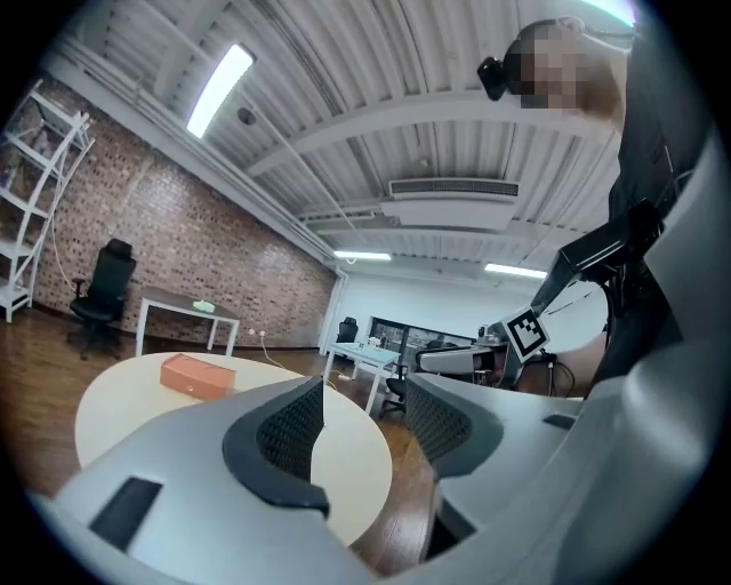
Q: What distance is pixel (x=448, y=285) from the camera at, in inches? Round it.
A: 161
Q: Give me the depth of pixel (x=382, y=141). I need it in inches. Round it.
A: 59
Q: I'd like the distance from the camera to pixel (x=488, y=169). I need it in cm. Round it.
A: 143
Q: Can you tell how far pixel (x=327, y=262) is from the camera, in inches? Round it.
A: 171
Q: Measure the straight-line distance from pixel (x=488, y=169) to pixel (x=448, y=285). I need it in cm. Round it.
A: 300
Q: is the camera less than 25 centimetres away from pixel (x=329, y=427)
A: Nope
